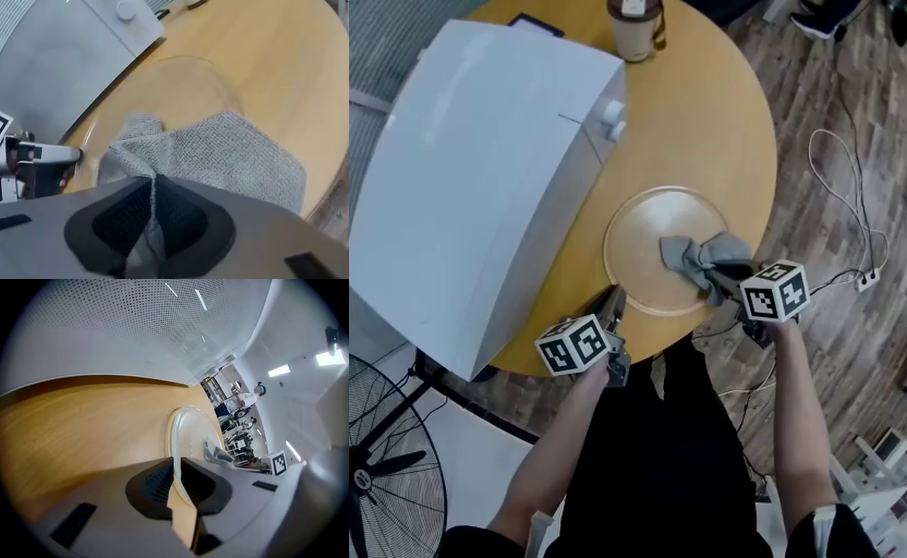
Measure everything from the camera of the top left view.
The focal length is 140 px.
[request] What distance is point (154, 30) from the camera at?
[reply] 242 millimetres.
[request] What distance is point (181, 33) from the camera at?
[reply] 250 millimetres.
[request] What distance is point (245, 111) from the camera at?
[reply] 118 millimetres.
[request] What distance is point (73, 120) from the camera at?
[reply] 292 millimetres.
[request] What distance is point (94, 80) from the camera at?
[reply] 256 millimetres.
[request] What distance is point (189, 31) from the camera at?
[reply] 235 millimetres.
